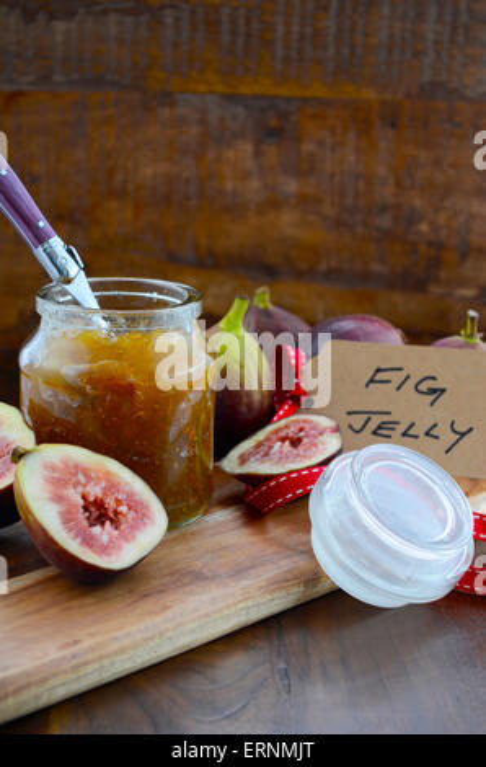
Query: Does the halved fig @ (x=87, y=511) fit in 1.3in of space side to side? Answer yes or no.
Result: No
Query: teleop here, will the jar of fig jelly @ (x=128, y=385) fit between the pads at 2in open? Answer yes or no.
Result: No
Query: What depth does the camera see the white jar lid @ (x=390, y=526) at?
Result: About 18in
Query: Which of these two is further from the camera: the halved fig @ (x=87, y=511), the whole fig @ (x=238, y=381)?
Result: The whole fig
Query: From where this photo was taken, how far away is the jar of fig jelly @ (x=128, y=385)?
Result: About 19in
